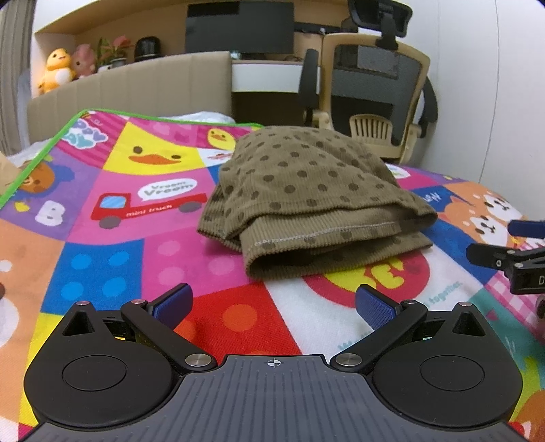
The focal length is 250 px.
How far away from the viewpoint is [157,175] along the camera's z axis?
1.317ft

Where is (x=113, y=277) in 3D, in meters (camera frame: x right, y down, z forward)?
(-0.138, 0.045, 0.181)

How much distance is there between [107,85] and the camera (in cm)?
101.3

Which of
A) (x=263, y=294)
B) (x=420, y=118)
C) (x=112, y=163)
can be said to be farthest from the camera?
(x=420, y=118)

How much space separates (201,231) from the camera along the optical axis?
8.15 inches

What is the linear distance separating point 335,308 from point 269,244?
6.5 cm

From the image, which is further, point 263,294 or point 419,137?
point 419,137

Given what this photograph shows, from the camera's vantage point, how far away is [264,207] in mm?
207

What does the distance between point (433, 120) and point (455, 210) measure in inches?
33.65

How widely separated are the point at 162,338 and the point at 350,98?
3.511ft

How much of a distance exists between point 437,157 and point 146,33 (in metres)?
1.996

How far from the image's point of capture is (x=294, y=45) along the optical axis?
4.560ft

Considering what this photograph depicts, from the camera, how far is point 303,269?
197 millimetres

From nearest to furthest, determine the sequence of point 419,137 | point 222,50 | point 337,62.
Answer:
point 337,62
point 419,137
point 222,50

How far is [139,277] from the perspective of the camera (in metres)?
0.184

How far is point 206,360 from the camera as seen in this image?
0.205 feet

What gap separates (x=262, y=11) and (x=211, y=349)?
1.852m

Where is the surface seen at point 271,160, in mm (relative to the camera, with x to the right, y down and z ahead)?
(-6, -64, 249)

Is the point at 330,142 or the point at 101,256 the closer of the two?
the point at 101,256

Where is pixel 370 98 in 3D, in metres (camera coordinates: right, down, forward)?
(0.383, -0.521, 0.918)

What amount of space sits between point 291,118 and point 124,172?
1.286 metres

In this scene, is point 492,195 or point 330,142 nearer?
point 330,142

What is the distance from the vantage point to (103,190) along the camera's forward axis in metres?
0.324
